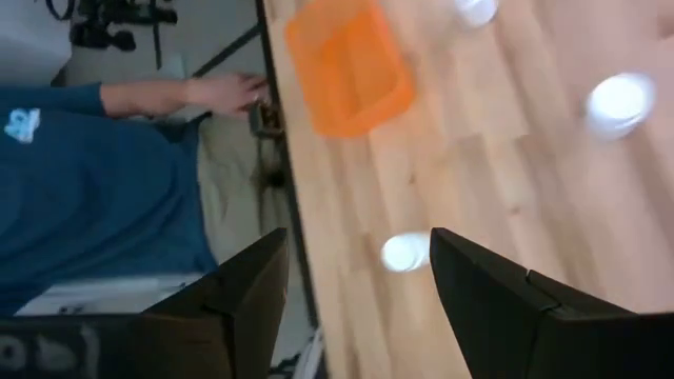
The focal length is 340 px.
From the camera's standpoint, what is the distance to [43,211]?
540mm

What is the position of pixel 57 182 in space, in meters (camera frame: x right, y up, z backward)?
(-0.452, 0.010, -0.554)

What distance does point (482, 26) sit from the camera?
39.0cm

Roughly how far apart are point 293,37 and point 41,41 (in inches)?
96.46

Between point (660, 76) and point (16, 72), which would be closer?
point (660, 76)

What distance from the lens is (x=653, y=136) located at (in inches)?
11.85

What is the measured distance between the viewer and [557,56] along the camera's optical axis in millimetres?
345

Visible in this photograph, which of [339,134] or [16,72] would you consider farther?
[16,72]

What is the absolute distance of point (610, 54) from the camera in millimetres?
321

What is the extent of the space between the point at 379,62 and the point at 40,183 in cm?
55.9

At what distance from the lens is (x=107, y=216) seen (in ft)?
1.986

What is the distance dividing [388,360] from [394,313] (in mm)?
61

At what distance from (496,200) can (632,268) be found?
0.422ft

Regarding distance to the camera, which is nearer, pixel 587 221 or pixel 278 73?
pixel 587 221

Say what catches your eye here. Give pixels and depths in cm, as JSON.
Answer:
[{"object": "basket", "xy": [348, 63], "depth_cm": 49.2}, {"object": "blue sleeve", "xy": [79, 99], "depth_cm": 65.0}, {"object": "bottle", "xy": [405, 252], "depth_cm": 35.0}]

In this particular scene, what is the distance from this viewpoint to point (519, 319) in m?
0.063

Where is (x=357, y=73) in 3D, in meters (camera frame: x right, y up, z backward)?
(0.033, 0.162, -0.482)

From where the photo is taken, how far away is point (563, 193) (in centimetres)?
34.2
